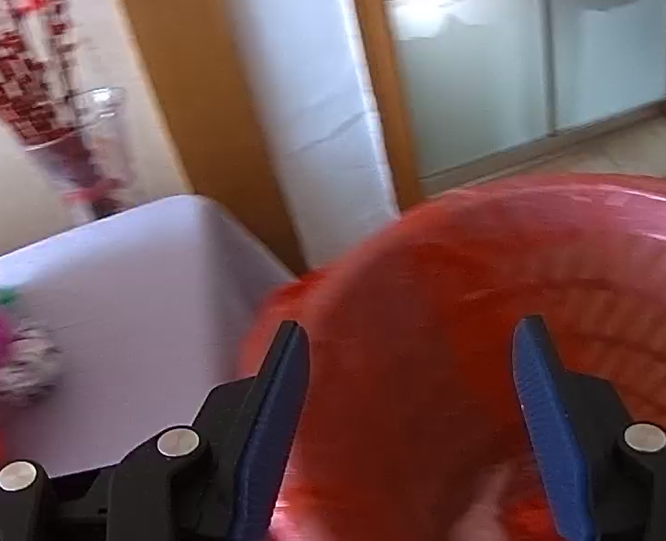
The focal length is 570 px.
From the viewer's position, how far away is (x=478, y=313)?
0.358 metres

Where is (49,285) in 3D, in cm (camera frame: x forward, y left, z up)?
(39.6, 21.9, -1.7)

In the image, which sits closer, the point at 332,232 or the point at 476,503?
the point at 476,503

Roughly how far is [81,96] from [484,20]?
1011 mm

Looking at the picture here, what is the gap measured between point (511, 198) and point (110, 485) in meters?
0.294

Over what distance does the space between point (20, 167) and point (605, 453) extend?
1.053m

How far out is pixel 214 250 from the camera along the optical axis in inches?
15.26

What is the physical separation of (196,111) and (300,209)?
0.291 metres

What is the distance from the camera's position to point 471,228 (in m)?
0.326

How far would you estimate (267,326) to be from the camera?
293mm

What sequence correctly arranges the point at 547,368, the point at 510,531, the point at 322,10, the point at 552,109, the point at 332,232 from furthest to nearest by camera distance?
the point at 552,109 > the point at 332,232 > the point at 322,10 > the point at 510,531 > the point at 547,368

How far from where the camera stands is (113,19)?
79.6 cm

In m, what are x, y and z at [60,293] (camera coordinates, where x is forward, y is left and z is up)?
(0.383, 0.201, -0.022)

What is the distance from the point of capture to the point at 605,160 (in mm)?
1423

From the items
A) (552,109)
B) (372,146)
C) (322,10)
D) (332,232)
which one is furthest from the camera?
(552,109)

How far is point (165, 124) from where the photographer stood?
90.1 centimetres

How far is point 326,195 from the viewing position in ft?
3.544

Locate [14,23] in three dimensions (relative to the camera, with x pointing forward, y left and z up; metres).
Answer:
(0.456, 0.326, 0.226)

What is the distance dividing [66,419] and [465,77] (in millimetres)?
1260

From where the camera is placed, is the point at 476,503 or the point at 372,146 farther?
the point at 372,146

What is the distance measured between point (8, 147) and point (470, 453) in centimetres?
90.1

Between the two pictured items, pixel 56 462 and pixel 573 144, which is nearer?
pixel 56 462

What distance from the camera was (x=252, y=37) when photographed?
2.829ft
